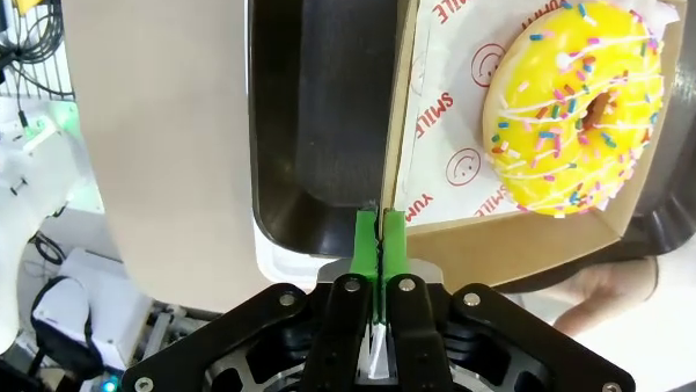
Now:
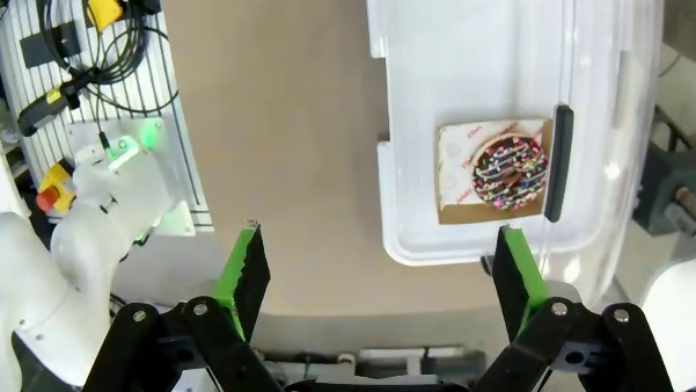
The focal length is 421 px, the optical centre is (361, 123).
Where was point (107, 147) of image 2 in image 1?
[25, 126]
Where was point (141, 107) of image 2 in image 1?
[59, 89]
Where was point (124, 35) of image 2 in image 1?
[45, 18]
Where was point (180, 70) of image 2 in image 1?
[76, 76]
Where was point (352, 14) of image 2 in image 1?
[234, 43]
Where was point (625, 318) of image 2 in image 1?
on the gripper
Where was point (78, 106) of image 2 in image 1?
[3, 81]
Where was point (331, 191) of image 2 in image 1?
[212, 207]
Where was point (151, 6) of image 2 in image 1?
out of view
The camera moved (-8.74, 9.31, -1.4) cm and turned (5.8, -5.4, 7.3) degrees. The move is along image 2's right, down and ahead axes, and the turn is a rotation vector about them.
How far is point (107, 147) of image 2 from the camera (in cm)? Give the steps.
In image 1: (25, 126)
Lens distortion: too large to triangulate
Depth ≈ 61.8 cm
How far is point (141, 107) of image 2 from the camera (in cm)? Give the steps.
In image 1: (59, 89)
Lens distortion: too large to triangulate
Depth ≈ 65.0 cm
